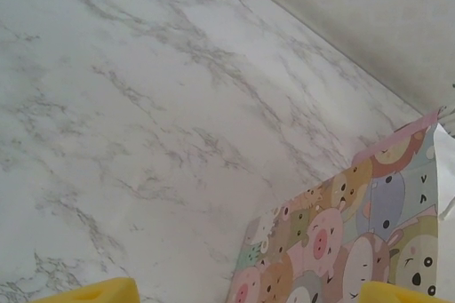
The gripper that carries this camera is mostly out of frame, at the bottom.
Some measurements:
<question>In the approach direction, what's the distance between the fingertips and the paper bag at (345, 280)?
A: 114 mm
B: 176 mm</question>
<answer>A: 114 mm</answer>
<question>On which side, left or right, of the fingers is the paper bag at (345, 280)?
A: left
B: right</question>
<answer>B: right</answer>
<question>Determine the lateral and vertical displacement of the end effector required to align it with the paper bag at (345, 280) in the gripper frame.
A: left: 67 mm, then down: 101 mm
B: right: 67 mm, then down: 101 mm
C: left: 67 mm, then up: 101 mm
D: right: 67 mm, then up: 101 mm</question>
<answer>B: right: 67 mm, then down: 101 mm</answer>
